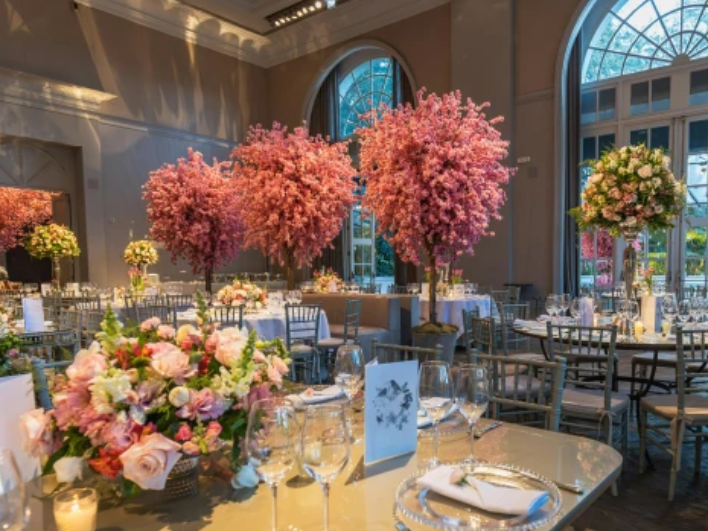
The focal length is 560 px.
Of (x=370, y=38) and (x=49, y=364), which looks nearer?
(x=49, y=364)

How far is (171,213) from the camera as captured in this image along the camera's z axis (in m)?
6.78

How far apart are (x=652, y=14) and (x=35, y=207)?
10.9 m

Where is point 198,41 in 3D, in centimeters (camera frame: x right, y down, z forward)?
(-321, -472, 1274)

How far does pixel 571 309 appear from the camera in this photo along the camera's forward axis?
450cm

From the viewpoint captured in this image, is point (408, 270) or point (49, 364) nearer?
point (49, 364)

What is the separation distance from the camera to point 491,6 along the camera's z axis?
31.8ft

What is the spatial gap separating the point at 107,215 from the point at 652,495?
10.4 meters

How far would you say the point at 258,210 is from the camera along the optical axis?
20.4 feet

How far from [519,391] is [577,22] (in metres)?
7.65

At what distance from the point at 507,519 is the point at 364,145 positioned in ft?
13.7

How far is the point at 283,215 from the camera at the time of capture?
6125 mm

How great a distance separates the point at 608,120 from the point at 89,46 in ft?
30.8

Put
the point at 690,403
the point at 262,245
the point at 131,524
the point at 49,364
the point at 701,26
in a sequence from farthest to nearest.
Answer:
the point at 701,26 > the point at 262,245 > the point at 690,403 > the point at 49,364 > the point at 131,524

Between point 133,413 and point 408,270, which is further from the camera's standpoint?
point 408,270

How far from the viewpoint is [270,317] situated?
540 centimetres

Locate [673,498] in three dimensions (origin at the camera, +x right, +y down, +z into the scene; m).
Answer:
(1.73, 1.26, 2.74)

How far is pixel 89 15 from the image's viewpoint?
11159mm

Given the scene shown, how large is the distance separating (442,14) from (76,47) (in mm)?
6635

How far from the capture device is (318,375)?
221 inches

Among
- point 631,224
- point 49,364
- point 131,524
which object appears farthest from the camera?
point 631,224

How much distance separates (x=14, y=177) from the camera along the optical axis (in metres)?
10.1

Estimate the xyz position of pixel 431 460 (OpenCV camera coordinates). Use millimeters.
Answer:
(190, 471, 1300)
